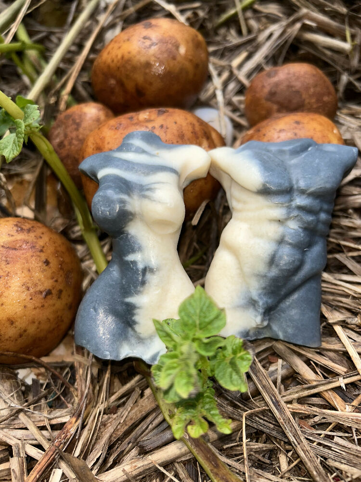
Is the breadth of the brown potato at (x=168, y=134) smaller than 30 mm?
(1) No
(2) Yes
1
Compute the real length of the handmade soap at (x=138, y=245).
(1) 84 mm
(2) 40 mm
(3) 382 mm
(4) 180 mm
1
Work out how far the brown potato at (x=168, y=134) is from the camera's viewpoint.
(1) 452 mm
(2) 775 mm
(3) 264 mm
3
